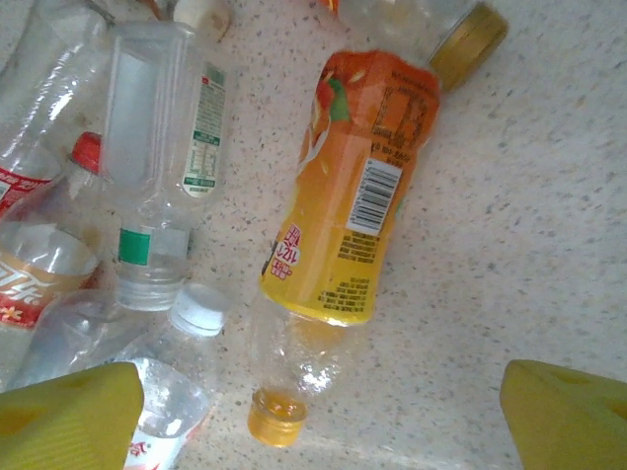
Of the two, point [397, 206] and point [529, 387], the farther is point [397, 206].
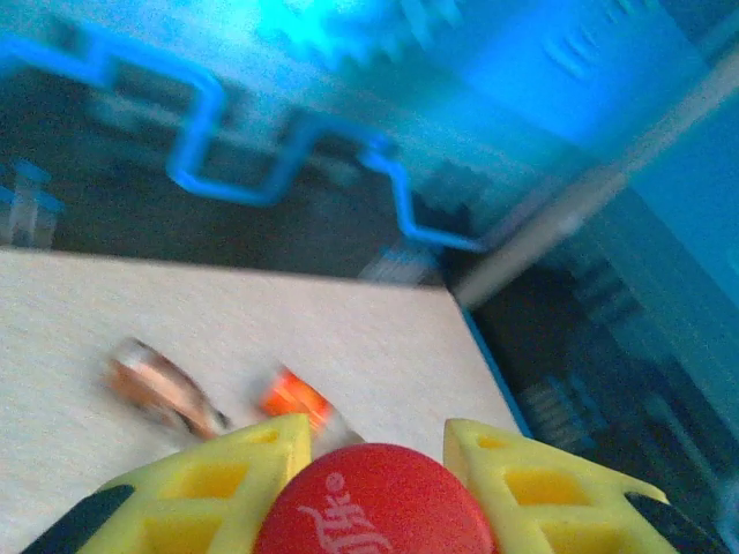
Of the two, point [297, 99] and point [716, 211], the farther is point [716, 211].
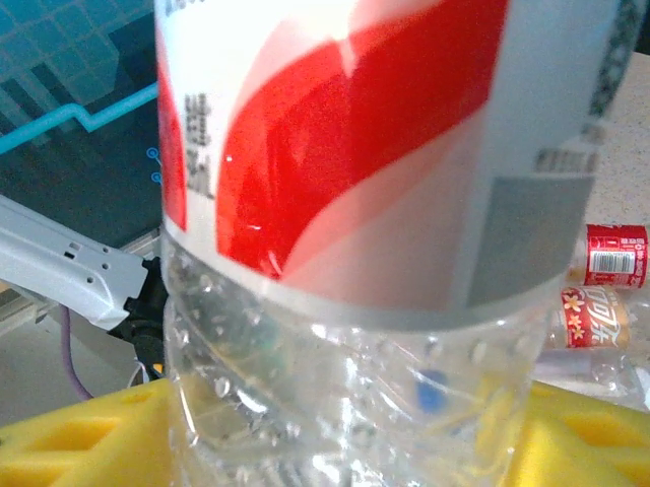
Of the two, point [140, 284] and point [29, 87], the farther is point [29, 87].
